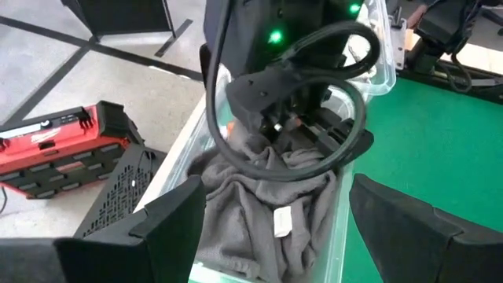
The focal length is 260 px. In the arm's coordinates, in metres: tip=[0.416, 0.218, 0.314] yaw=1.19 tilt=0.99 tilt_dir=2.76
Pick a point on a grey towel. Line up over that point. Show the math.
Grey towel: at (240, 248)
Where the gripper would land: (265, 267)
Error right in the image: about -0.024 m
Error up in the image: about 0.015 m
Image right, in the arm's axes = (cos(yaw), sin(yaw)) = (cos(1.19), sin(1.19)) = (0.372, 0.928)
Image up, in the arm's axes = (-sin(yaw), cos(yaw)) = (-0.928, 0.372)
Move = error right * image right + error up * image up = -0.024 * (0.372, 0.928) + 0.015 * (-0.928, 0.372) = (-0.023, -0.017) m
New position = tip + move = (0.416, 0.218) + (-0.023, -0.017) = (0.393, 0.201) m
Length of the move = sqrt((-0.023)^2 + (-0.017)^2) = 0.029 m
Already lined up (within 0.02 m)? 0.029 >= 0.02, so no
